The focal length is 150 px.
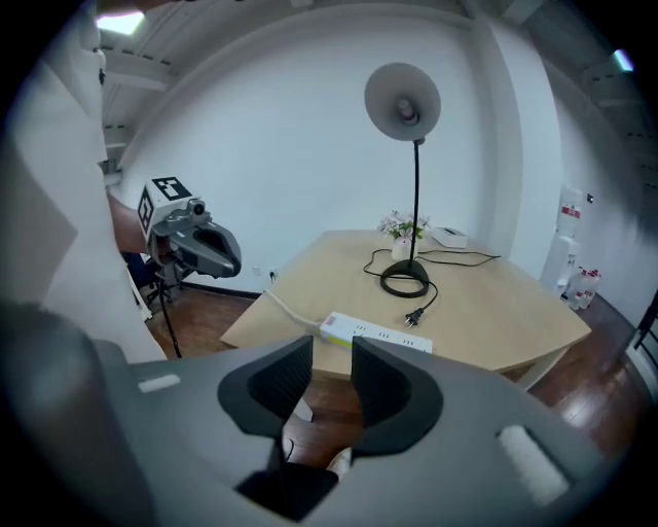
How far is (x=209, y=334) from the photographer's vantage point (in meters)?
1.267

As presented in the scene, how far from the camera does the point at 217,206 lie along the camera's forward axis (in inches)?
47.91

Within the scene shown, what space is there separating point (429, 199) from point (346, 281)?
0.864m

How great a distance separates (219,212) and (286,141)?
890 mm

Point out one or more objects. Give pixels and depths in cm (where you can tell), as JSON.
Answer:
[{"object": "lamp", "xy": [402, 104]}, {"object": "table", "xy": [495, 308]}, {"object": "power strip", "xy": [375, 335]}, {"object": "plug", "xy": [413, 319], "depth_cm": 28.9}]

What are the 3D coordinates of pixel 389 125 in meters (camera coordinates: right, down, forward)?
(0.126, -0.291, 0.258)

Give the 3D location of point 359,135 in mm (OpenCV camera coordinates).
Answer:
(182, -784, 809)

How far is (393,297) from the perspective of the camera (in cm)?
38.7

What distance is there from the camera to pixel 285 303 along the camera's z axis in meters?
0.400

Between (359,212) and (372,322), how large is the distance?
853 mm

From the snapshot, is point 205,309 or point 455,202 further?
point 205,309

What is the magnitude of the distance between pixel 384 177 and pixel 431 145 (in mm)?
379

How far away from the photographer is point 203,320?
1.425 metres

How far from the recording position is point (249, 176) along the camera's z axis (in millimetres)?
1050

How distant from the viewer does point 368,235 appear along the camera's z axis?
0.949 m

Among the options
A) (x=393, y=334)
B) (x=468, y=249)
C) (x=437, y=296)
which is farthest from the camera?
(x=468, y=249)

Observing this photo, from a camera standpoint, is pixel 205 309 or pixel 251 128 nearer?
pixel 251 128

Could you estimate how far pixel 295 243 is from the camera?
122.9 centimetres
